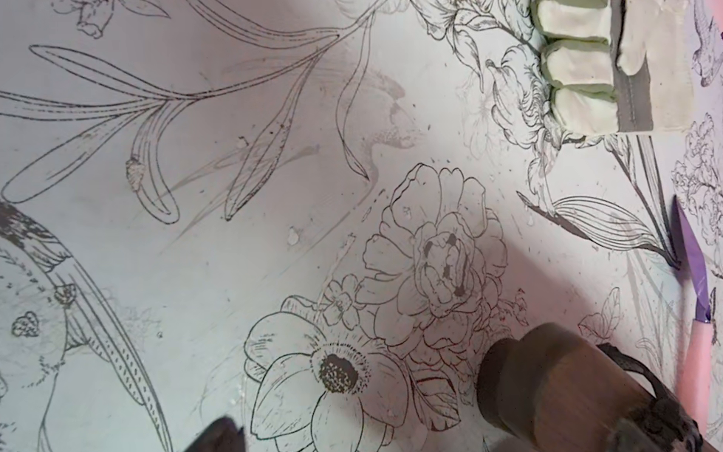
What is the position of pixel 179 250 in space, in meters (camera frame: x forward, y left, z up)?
(0.202, 0.067, -0.007)

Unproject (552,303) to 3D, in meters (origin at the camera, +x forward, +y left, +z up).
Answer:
(0.344, -0.136, -0.051)

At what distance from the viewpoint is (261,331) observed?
0.223m

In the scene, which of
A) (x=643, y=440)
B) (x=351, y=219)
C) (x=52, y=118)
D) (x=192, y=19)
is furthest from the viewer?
(x=351, y=219)

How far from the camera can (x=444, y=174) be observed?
0.278 meters

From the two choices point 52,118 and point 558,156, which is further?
point 558,156

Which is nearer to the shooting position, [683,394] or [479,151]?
[479,151]

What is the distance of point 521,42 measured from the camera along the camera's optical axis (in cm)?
31.2

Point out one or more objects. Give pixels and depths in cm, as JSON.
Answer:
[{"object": "black watch", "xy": [665, 416], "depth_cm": 24.3}, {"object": "stand", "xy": [563, 408], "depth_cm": 21.0}]

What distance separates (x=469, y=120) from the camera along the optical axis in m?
0.287

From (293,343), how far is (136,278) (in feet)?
0.229

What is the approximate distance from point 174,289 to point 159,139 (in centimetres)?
5.3

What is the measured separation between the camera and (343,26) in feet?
0.771

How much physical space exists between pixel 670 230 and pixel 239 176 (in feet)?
1.409

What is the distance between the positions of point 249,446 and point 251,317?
0.163ft

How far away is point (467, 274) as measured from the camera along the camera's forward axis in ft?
0.958

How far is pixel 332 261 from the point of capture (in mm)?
240

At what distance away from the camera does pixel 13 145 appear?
0.172 metres
